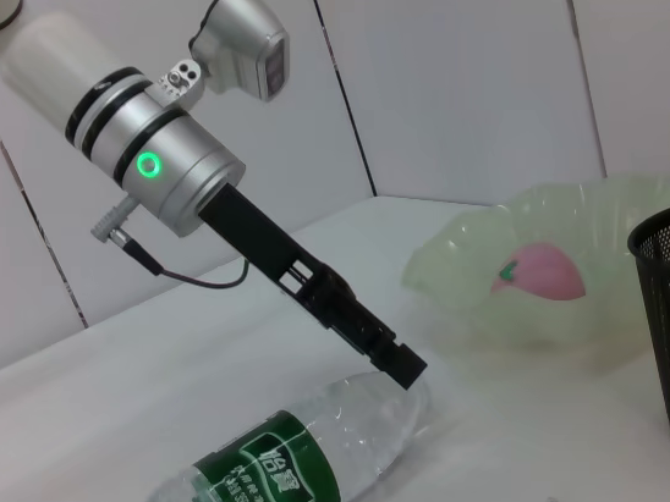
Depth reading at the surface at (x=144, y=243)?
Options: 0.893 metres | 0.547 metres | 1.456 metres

0.893 metres

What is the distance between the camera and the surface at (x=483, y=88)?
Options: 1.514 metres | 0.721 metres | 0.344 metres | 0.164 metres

0.721 metres

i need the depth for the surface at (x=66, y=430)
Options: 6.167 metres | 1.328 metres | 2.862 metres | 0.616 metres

0.616 metres

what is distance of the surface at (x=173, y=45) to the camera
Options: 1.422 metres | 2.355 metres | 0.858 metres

0.858 metres

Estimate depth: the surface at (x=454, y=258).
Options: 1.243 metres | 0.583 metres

0.583 metres

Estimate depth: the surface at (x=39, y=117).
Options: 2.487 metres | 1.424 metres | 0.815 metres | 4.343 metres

0.815 metres

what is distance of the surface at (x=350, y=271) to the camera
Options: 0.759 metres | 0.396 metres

0.759 metres

